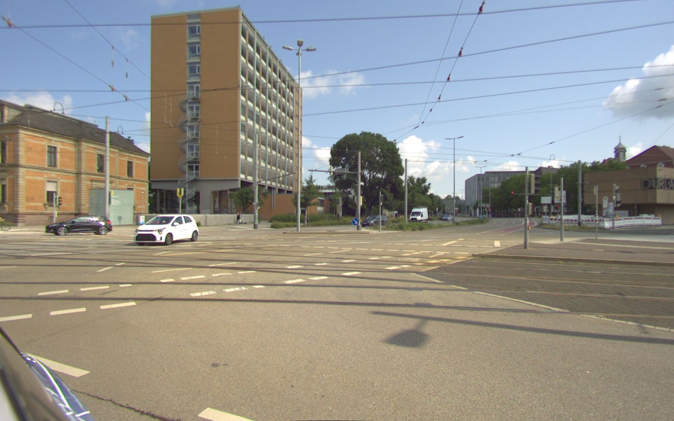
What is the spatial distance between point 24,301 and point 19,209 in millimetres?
41796

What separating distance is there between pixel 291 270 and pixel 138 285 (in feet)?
12.2

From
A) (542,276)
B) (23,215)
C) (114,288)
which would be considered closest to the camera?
(114,288)

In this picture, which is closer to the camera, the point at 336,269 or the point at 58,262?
the point at 336,269

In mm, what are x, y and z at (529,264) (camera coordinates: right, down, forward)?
(6126, 1663, 10860)

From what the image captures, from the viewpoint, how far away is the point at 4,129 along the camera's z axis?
3785 centimetres

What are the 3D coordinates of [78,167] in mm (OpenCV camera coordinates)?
(-31823, -5084, 44019)

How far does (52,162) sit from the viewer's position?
41.0m

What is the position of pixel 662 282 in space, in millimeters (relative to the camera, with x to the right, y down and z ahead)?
(7569, 1639, 8009)

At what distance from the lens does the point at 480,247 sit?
16277mm

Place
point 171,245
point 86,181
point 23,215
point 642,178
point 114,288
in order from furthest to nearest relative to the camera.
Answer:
1. point 642,178
2. point 86,181
3. point 23,215
4. point 171,245
5. point 114,288

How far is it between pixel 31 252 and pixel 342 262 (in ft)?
42.2

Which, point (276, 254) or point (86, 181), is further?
point (86, 181)

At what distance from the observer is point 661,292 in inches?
279

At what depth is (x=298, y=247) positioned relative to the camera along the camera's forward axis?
1614 cm

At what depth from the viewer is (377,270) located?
9713 mm

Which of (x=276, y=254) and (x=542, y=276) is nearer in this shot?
(x=542, y=276)

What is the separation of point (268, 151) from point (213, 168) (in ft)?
51.1

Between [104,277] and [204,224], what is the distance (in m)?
9.84

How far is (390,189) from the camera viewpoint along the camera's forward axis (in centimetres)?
7489

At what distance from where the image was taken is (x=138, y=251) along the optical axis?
577 inches

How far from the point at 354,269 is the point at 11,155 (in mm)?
45281

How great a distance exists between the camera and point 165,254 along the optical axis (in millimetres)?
13387
